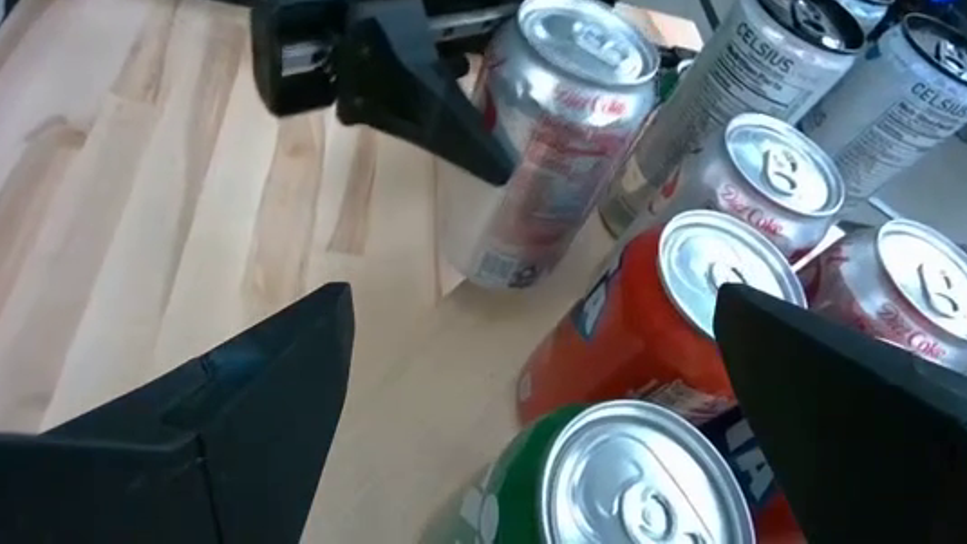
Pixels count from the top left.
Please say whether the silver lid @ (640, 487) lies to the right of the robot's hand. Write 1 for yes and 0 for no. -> 1
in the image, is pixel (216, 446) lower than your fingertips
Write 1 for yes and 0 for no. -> 1.
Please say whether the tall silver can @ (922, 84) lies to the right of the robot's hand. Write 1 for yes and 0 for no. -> 1
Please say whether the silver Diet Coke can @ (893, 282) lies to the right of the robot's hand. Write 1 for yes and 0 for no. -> 1
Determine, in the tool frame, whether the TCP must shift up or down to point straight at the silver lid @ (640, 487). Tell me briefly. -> Move the gripper down.
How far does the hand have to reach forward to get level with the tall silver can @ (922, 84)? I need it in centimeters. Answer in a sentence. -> The forward offset of the tall silver can @ (922, 84) from the gripper's fingertips along the gripper's pointing direction is 17.2 cm.
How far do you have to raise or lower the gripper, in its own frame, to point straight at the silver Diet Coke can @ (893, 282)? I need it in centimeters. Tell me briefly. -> Move the gripper 4.3 cm down.
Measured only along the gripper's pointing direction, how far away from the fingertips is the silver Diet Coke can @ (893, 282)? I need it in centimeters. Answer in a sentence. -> Depth-wise, along the approach, the silver Diet Coke can @ (893, 282) lies in front of the fingers by 9.4 cm.
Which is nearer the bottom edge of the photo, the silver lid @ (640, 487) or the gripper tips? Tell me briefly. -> The silver lid @ (640, 487) is nearer the bottom of the photo than the gripper tips.
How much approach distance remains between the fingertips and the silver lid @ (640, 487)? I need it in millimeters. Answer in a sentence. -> The remaining forward travel before the fingers are even with the silver lid @ (640, 487) is 8 mm.
